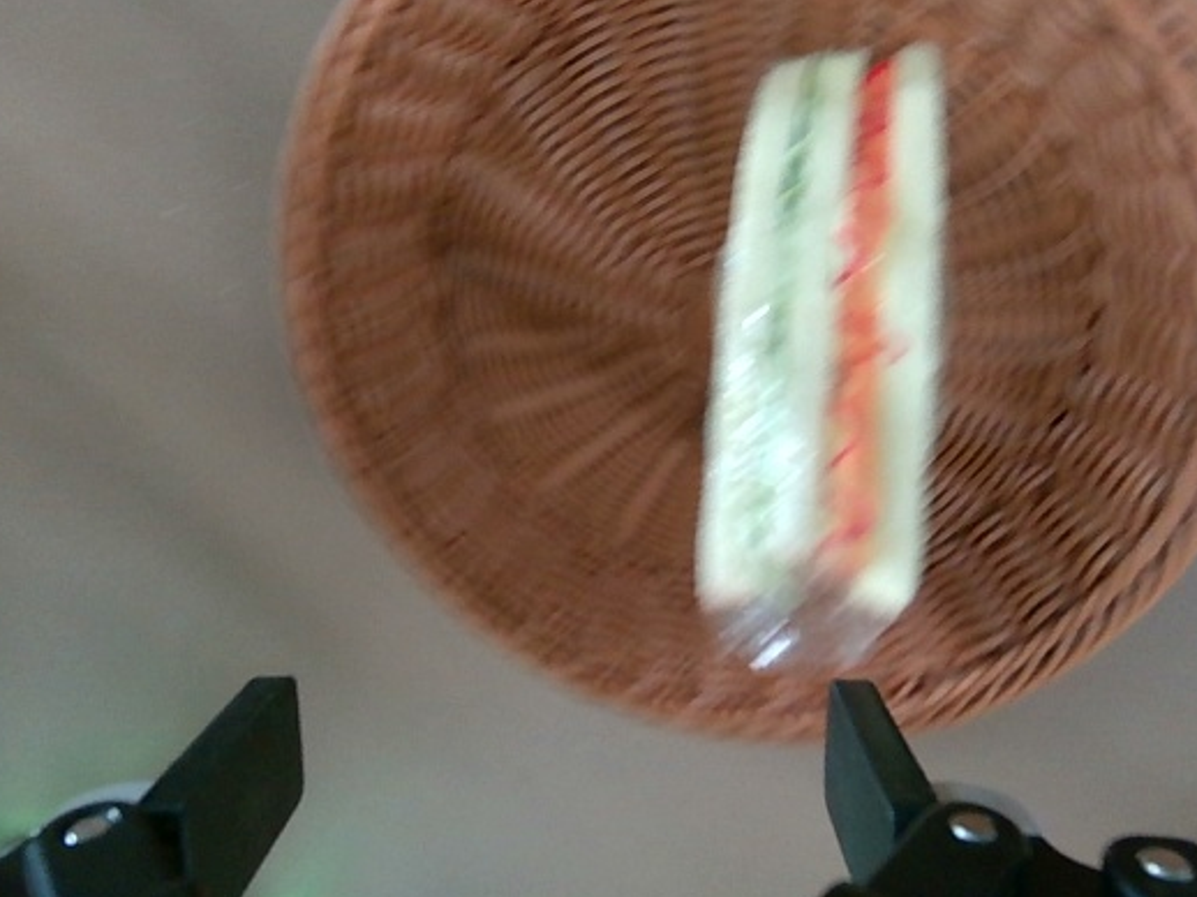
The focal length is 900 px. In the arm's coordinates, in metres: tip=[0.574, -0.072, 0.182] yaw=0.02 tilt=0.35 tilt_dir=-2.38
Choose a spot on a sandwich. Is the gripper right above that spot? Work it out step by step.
Sandwich: pixel (828, 336)
Going straight down, the gripper lands at: (723, 370)
Gap right in the picture ≈ 0.039 m
Gap up in the picture ≈ 0.042 m
Picture right, in the arm's axes = (cos(yaw), sin(yaw)) = (cos(0.02), sin(0.02)) = (1.000, 0.020)
Picture up, in the arm's axes = (-sin(yaw), cos(yaw)) = (-0.020, 1.000)
Move = gap right · picture right + gap up · picture up = 0.039 · (1.000, 0.020) + 0.042 · (-0.020, 1.000) = (0.038, 0.043) m
Target = tip + move = (0.574, -0.072) + (0.038, 0.043) = (0.612, -0.029) m
Distance to move = √(0.038² + 0.043²) = 0.057 m
Lined up (within 0.02 m)? 0.057 ≥ 0.02, so no
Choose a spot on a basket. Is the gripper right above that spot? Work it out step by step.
Basket: pixel (491, 255)
Going straight down, the gripper lands at: (723, 370)
Gap right in the picture ≈ -0.082 m
Gap up in the picture ≈ 0.038 m
Picture right, in the arm's axes = (cos(yaw), sin(yaw)) = (cos(0.02), sin(0.02)) = (1.000, 0.020)
Picture up, in the arm's axes = (-sin(yaw), cos(yaw)) = (-0.020, 1.000)
Move = gap right · picture right + gap up · picture up = -0.082 · (1.000, 0.020) + 0.038 · (-0.020, 1.000) = (-0.083, 0.036) m
Target = tip + move = (0.574, -0.072) + (-0.083, 0.036) = (0.491, -0.036) m
Distance to move = √((-0.083)² + 0.036²) = 0.090 m
Lined up (within 0.02 m)? 0.090 ≥ 0.02, so no
